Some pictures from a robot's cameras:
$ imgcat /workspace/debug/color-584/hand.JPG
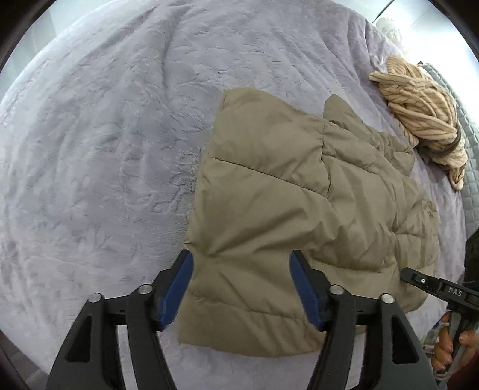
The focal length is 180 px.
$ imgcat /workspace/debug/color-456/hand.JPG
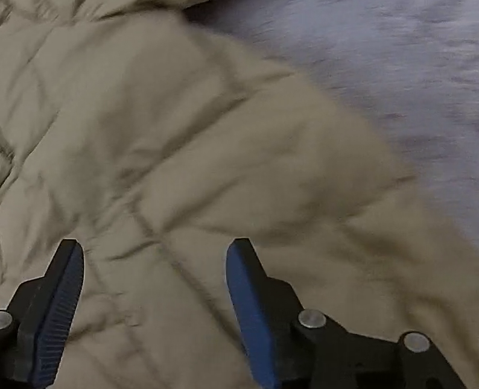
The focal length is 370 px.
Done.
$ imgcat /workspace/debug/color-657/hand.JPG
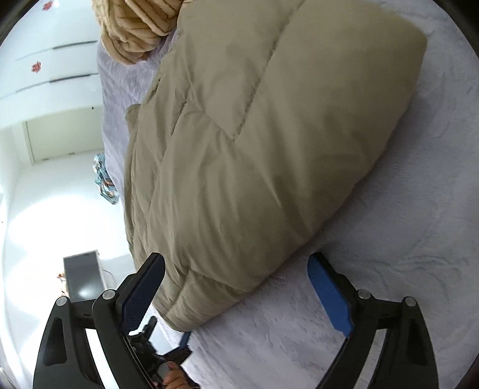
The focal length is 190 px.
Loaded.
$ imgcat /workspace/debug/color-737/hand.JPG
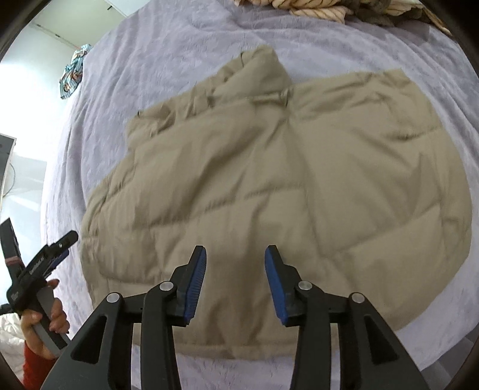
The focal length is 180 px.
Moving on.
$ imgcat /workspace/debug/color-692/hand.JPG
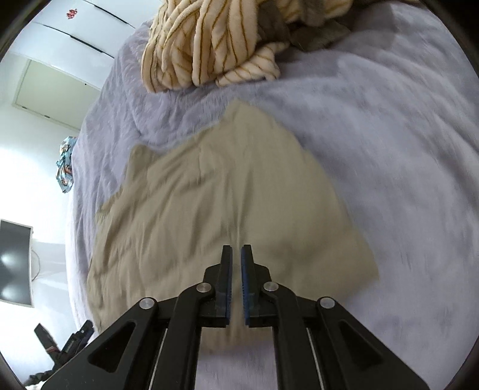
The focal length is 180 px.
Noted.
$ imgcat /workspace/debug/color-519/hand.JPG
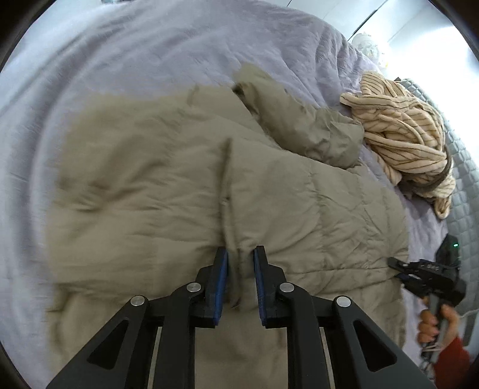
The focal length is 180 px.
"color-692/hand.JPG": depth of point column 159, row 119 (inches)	15.0
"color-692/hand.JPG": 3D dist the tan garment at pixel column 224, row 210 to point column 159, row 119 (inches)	13.8
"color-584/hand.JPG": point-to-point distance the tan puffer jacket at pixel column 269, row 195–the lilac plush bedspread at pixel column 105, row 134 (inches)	8.2
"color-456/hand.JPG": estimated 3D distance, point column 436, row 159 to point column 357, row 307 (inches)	2.5
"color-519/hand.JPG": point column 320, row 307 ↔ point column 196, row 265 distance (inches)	3.2
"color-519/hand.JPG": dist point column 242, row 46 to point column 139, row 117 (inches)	17.0
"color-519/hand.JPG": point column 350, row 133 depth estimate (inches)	9.8
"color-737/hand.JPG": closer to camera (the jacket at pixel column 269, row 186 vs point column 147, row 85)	jacket at pixel column 269, row 186
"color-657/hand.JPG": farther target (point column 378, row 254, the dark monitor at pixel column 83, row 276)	dark monitor at pixel column 83, row 276
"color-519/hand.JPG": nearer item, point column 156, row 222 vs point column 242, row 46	point column 156, row 222
